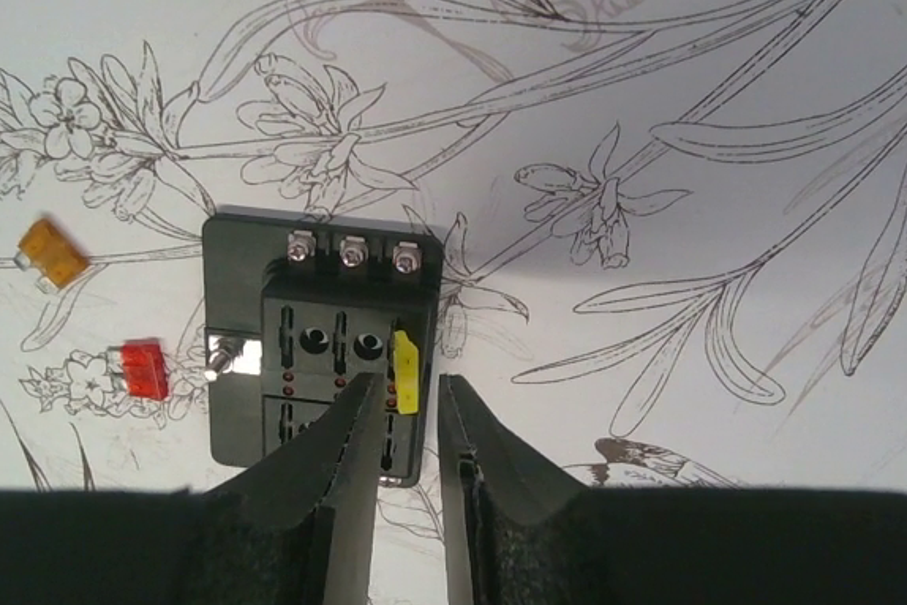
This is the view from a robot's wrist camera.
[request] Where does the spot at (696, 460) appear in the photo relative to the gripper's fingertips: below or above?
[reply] Below
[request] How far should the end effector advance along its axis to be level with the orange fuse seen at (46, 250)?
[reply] 5 centimeters
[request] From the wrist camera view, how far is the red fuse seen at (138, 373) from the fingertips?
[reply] 10 centimeters
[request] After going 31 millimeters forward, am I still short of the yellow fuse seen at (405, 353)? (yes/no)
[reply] No
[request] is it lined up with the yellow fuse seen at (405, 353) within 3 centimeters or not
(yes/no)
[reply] Yes
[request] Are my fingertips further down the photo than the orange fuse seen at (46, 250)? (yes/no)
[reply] Yes
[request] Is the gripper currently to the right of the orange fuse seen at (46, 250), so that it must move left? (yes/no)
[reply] Yes
